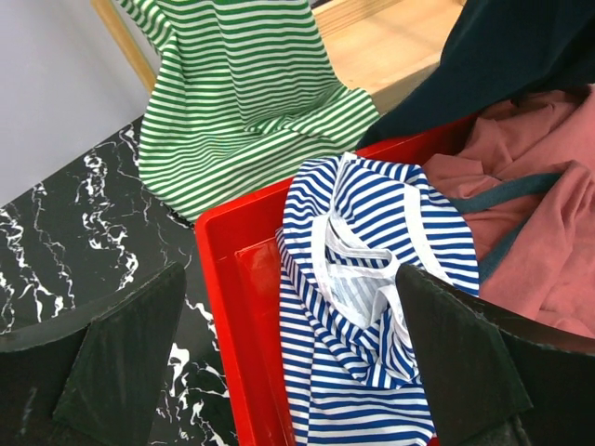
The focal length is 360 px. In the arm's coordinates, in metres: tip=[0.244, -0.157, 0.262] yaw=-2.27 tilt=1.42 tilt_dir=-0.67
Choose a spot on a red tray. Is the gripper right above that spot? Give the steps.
Red tray: at (236, 231)
Spot straight below the gripper: (339, 365)
Offset right in the image: about -0.112 m
Offset up in the image: about 0.154 m
Image right, in the arm's axes = (cos(yaw), sin(yaw)) = (cos(-2.27), sin(-2.27)) = (-0.644, -0.765)
Image up, in the arm's axes = (-sin(yaw), cos(yaw)) = (0.765, -0.644)
Move = offset right * image right + offset up * image up = -0.112 * (-0.644, -0.765) + 0.154 * (0.765, -0.644) = (0.190, -0.013) m
Target = tip + move = (0.244, -0.157) + (0.190, -0.013) = (0.434, -0.170) m
Distance to move = sqrt(0.190^2 + (-0.013)^2) = 0.190 m
Lined up (within 0.02 m)? 0.190 >= 0.02, so no
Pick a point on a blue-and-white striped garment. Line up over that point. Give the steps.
Blue-and-white striped garment: at (363, 217)
Spot straight below the gripper: (339, 365)
Offset right in the image: about 0.032 m
Offset up in the image: about 0.108 m
Image right, in the arm's axes = (cos(yaw), sin(yaw)) = (cos(-2.27), sin(-2.27)) = (-0.644, -0.765)
Image up, in the arm's axes = (-sin(yaw), cos(yaw)) = (0.765, -0.644)
Move = offset right * image right + offset up * image up = 0.032 * (-0.644, -0.765) + 0.108 * (0.765, -0.644) = (0.062, -0.094) m
Target = tip + move = (0.244, -0.157) + (0.062, -0.094) = (0.306, -0.251) m
Distance to move = sqrt(0.062^2 + (-0.094)^2) = 0.113 m
Lined up before moving (within 0.02 m)? 0.113 >= 0.02, so no
